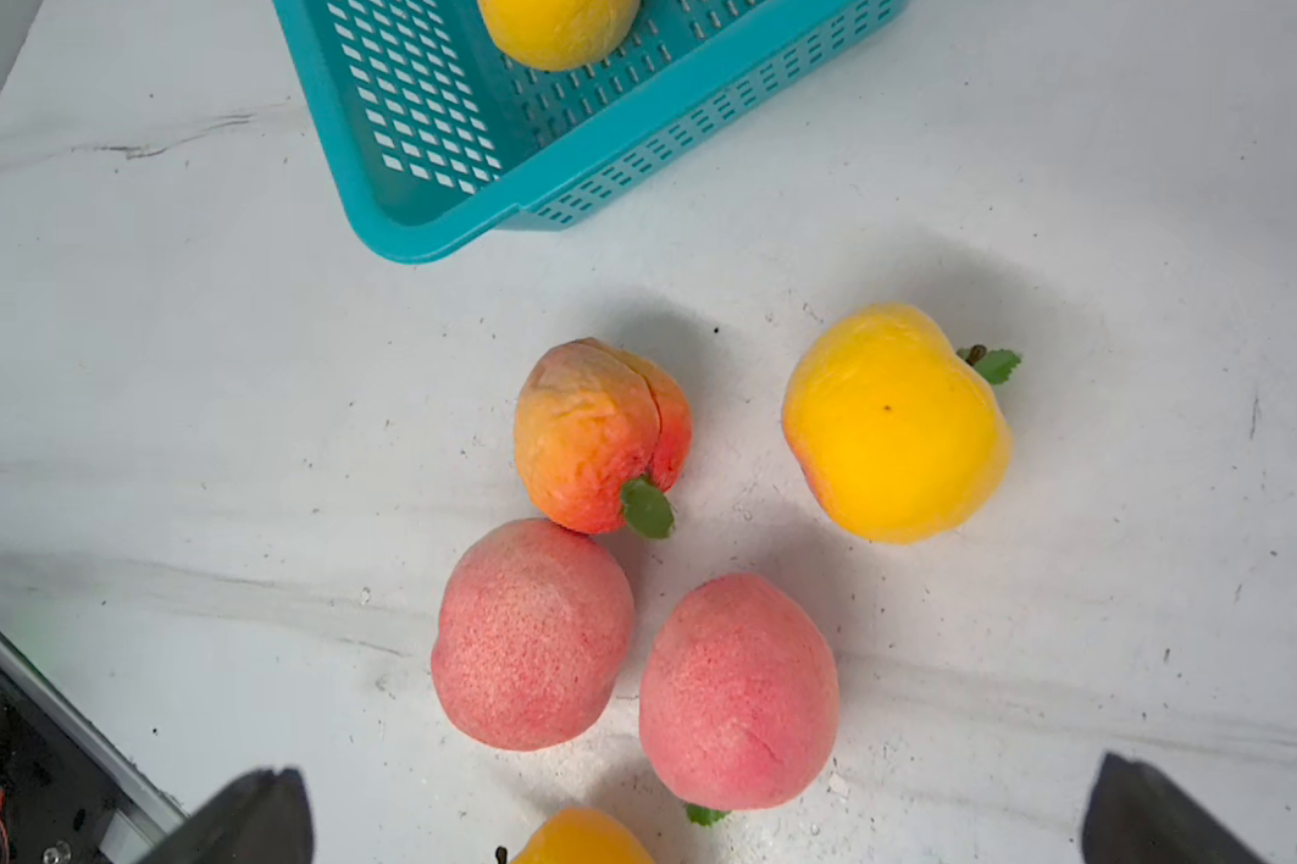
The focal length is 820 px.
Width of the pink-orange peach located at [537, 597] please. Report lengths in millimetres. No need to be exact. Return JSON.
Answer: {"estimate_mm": 69}
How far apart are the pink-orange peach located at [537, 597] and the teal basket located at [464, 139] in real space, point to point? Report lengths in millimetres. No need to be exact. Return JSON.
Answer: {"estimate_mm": 197}
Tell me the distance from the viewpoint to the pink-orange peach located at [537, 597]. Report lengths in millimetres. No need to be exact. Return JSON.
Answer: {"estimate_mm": 295}
